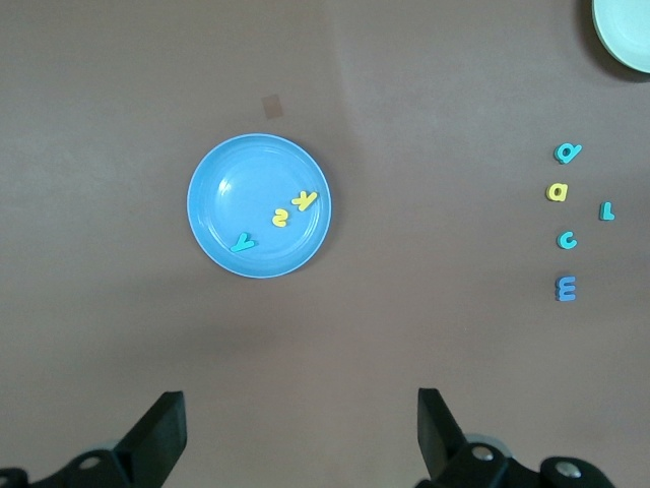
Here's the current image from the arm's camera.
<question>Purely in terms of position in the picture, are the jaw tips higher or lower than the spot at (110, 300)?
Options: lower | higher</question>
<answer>lower</answer>
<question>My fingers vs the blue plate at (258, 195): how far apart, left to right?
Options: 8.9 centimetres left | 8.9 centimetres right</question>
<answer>8.9 centimetres left</answer>
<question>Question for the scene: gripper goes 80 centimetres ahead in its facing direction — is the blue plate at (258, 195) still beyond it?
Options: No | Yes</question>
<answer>No</answer>
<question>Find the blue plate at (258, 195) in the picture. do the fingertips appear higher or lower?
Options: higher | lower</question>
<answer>lower</answer>
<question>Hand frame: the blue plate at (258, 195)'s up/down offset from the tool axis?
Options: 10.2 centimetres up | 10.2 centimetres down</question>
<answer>10.2 centimetres up</answer>
